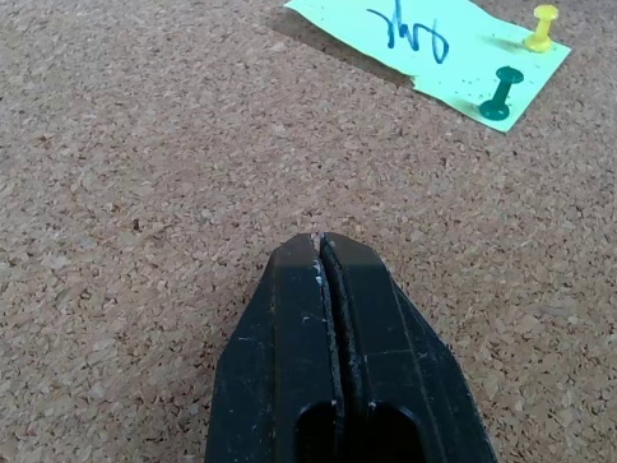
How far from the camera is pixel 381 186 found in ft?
0.409

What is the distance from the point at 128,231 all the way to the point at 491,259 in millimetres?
81

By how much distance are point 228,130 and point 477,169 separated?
0.212ft

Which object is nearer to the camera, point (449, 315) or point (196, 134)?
point (449, 315)

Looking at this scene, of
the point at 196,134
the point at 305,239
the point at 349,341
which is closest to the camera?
the point at 349,341

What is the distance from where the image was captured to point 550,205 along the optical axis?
12.6cm

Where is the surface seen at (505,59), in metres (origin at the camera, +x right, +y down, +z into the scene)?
(0.061, -0.054, 0.160)

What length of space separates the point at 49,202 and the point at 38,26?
2.99 inches

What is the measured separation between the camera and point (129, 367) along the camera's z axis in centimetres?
9.3

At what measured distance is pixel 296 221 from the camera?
0.116 metres

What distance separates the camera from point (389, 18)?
166mm

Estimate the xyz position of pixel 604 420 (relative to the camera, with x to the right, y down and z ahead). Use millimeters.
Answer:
(54, 35, 97)

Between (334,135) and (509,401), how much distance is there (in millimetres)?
74

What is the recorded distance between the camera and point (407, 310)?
76 millimetres

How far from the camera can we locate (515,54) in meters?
0.162

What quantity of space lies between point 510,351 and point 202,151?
3.28 inches

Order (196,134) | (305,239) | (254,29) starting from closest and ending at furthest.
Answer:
1. (305,239)
2. (196,134)
3. (254,29)

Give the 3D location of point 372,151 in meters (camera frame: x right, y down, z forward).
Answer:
(0.016, -0.021, 0.131)

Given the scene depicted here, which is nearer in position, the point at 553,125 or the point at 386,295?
the point at 386,295

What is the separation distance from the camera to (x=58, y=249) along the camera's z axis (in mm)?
106

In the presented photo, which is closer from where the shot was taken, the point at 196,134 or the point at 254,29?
the point at 196,134

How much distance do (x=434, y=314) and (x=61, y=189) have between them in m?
0.089

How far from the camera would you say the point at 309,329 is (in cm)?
7.0
